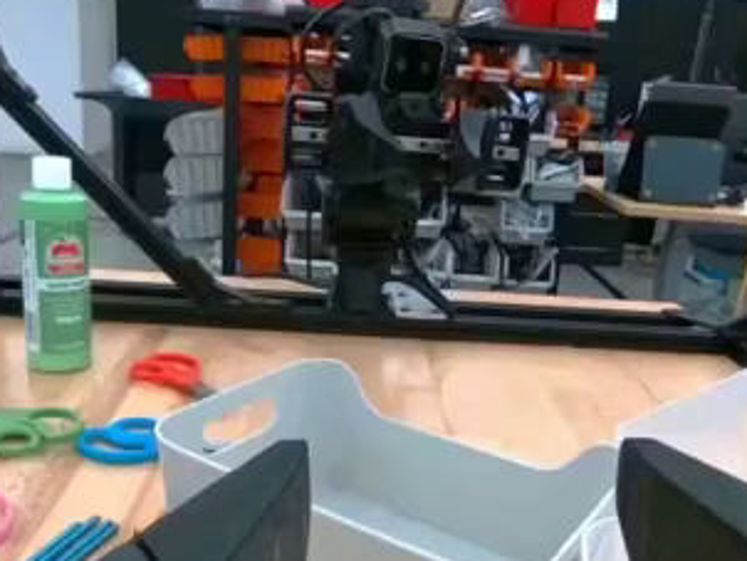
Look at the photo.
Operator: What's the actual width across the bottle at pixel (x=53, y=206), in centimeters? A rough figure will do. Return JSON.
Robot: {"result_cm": 5}
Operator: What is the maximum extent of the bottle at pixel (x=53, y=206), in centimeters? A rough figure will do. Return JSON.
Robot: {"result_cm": 16}
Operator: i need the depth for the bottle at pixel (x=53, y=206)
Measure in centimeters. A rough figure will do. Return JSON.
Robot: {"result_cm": 59}
